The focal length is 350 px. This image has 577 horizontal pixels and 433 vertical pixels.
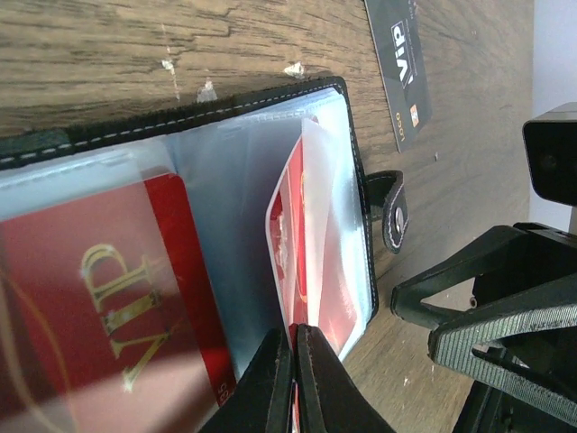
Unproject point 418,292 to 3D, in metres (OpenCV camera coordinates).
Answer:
(0.061, 0.035, 0.170)

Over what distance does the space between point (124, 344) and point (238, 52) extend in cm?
7.9

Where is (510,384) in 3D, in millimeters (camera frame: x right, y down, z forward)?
(89, 67, 142)

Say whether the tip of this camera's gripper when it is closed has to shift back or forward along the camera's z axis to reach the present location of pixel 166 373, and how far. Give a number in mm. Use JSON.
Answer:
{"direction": "back", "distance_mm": 20}

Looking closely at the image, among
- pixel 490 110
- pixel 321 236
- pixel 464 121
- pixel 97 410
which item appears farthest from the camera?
pixel 490 110

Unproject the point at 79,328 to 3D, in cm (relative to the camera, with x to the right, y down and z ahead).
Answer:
(-3.7, 1.9, 6.1)

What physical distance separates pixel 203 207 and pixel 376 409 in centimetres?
14.9

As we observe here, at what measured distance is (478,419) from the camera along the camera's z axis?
13.55 inches

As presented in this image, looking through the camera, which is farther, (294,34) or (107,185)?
(294,34)

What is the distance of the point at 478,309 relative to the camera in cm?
14.0

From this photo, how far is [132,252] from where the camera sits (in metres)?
0.069

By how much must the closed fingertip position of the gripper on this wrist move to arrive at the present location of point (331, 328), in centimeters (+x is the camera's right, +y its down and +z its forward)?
(1.3, 0.4, 2.9)

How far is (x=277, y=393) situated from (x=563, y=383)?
14.6 cm

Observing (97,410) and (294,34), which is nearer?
(97,410)

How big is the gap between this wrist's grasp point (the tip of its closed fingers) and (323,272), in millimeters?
29

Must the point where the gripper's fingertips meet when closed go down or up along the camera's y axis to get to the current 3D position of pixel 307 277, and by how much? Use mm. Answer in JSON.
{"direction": "up", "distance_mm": 17}

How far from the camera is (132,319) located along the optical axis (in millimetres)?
69

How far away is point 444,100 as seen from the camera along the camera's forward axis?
23.1 centimetres

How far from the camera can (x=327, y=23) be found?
0.130 metres

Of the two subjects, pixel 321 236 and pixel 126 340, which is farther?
pixel 321 236

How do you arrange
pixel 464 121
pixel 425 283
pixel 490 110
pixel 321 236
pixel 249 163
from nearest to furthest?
pixel 249 163 < pixel 321 236 < pixel 425 283 < pixel 464 121 < pixel 490 110

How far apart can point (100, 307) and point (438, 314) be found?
0.521 ft

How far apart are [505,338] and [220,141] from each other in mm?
168

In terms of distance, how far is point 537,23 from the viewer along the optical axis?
1.765 feet

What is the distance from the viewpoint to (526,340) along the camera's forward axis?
0.171 meters

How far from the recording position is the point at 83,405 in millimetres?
61

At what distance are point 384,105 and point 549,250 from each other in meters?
0.106
